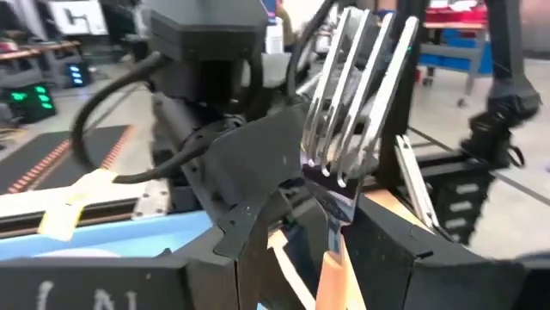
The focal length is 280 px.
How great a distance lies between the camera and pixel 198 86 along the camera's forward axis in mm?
159

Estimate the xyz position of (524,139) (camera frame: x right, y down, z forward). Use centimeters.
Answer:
(243.0, -17.2, 270.4)

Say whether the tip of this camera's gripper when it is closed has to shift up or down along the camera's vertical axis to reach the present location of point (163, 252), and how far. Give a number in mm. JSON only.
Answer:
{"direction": "down", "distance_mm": 105}

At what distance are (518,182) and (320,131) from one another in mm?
2680

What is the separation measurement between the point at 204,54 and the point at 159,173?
0.248 ft

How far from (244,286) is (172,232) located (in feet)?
1.269

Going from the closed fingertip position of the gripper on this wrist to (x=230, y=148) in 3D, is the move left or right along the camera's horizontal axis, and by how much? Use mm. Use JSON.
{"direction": "left", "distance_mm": 31}

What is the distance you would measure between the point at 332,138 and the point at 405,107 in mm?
418

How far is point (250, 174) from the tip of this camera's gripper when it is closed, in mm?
30

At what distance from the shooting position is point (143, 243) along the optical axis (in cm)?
39.9

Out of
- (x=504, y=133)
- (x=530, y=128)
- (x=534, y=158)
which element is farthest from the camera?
(x=530, y=128)

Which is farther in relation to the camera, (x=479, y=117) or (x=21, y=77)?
(x=21, y=77)

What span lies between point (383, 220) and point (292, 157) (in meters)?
0.060

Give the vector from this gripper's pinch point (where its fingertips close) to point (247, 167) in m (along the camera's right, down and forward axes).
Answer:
(-0.024, -0.015, 0.017)

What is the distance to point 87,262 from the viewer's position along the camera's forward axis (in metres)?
0.036

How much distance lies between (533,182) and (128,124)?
417.7 centimetres

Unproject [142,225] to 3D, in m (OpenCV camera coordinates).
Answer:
(-0.200, 0.100, 0.411)

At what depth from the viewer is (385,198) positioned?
486 millimetres

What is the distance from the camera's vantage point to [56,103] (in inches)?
178.49

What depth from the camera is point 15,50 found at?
13.276 feet

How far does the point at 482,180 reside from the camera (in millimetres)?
545

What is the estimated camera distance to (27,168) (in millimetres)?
2544

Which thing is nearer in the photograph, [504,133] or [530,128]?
[504,133]

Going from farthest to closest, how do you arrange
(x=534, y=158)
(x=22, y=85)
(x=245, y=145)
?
(x=22, y=85) > (x=534, y=158) > (x=245, y=145)

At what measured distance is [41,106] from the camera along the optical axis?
388.2 centimetres

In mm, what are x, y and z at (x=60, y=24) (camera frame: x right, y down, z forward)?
(-3742, -2290, 4751)
